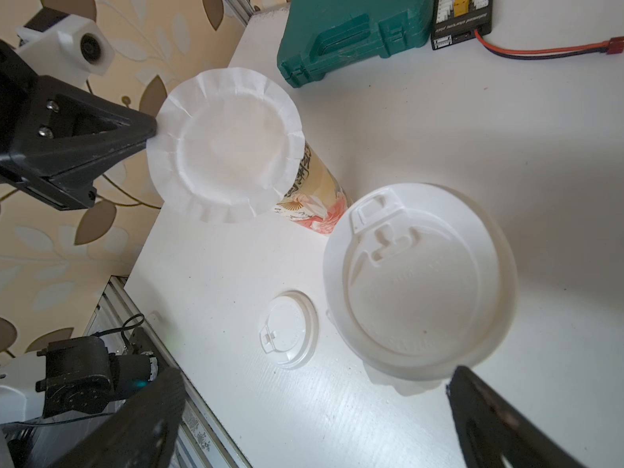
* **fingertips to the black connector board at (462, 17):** 42.8 centimetres.
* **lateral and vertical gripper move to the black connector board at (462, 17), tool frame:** Right 18.5 centimetres, up 16.5 centimetres.
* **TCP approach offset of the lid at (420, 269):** 4.0 centimetres.
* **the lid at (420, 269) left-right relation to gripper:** Right.
